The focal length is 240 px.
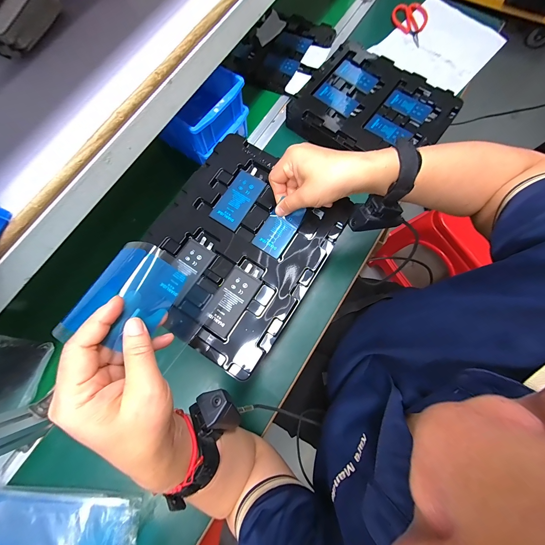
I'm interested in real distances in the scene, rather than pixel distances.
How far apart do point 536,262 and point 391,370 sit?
0.492 feet

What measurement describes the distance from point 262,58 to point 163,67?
0.388m

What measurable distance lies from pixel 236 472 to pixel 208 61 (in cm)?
52.0

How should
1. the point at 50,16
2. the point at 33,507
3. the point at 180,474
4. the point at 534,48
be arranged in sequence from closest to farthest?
1. the point at 180,474
2. the point at 50,16
3. the point at 33,507
4. the point at 534,48

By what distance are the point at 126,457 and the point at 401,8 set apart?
95.8 cm

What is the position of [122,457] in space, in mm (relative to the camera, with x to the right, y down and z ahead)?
(-105, 130, 170)

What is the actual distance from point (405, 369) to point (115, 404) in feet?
0.811

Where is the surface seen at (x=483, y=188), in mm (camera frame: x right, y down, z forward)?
(247, -99, 287)

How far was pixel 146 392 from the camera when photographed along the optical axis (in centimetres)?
17.2

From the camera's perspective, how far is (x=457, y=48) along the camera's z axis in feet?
2.096

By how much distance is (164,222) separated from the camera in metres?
0.335

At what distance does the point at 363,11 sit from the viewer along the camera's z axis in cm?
60.7

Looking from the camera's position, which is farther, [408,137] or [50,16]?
[408,137]

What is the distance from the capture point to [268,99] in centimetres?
55.3

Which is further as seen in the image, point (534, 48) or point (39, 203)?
point (534, 48)

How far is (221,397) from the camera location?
9.90 inches

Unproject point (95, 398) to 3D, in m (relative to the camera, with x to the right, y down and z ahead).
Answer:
(-0.118, 0.084, 0.162)

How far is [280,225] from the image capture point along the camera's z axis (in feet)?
1.094

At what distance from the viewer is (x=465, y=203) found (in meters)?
0.296

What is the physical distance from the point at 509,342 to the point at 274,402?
1.053ft

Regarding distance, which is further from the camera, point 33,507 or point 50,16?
point 33,507

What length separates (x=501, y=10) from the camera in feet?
4.261

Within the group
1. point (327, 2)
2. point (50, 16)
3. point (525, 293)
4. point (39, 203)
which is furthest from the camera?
point (327, 2)
